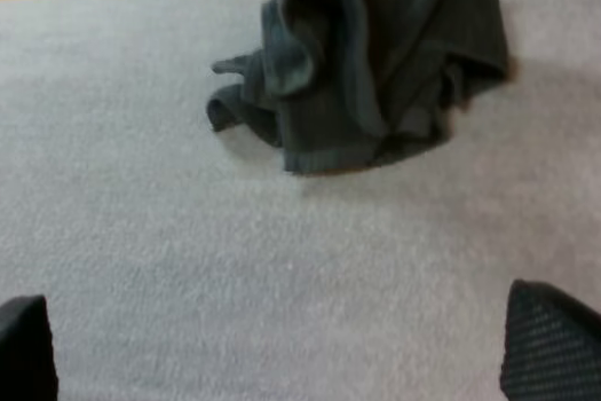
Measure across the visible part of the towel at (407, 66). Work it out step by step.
True size ≈ 18.5 cm
Endpoints: (262, 44), (500, 80)
Size in pixels = √((500 − 262)² + (80 − 44)²) = 241 px
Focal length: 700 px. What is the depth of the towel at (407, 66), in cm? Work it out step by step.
Depth = focal length × true size ÷ size in pixels = 700 × 18.5 ÷ 241 = 53.7 cm
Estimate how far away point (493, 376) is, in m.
0.404
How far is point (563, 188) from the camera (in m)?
0.467
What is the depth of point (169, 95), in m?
0.641
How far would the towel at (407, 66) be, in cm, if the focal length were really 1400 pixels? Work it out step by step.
Depth = focal length × true size ÷ size in pixels = 1400 × 18.5 ÷ 241 = 107.5 cm
